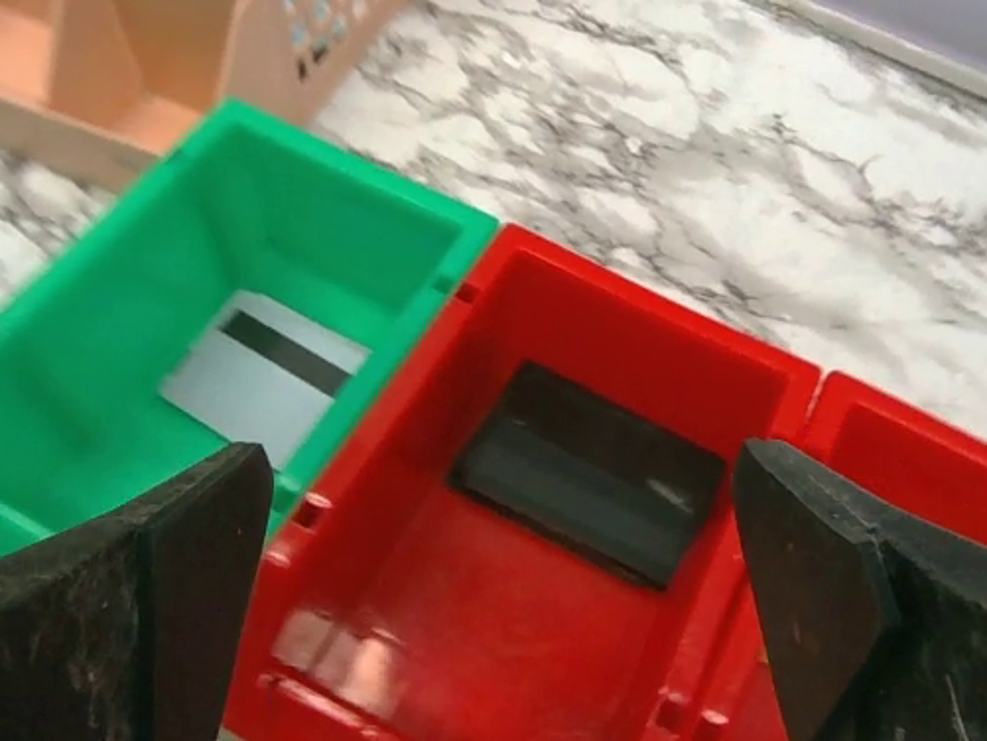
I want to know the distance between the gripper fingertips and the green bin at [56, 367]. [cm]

about 21.0 centimetres

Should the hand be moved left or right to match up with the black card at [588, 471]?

right

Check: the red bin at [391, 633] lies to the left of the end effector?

yes

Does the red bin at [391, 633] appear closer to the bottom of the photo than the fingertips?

yes

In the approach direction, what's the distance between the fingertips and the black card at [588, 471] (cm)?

about 9.2 centimetres

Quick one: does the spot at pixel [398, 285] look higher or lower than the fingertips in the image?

higher

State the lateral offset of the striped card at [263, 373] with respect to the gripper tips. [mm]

left 104 millimetres

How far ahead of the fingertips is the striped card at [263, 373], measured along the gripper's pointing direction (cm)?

about 13.4 centimetres

